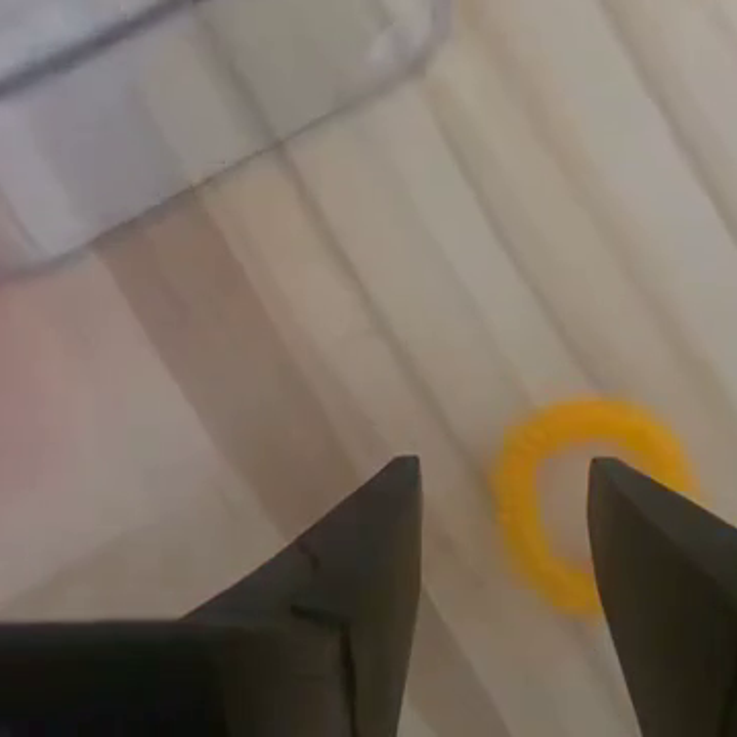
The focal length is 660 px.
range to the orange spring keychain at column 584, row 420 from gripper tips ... 7.6 cm
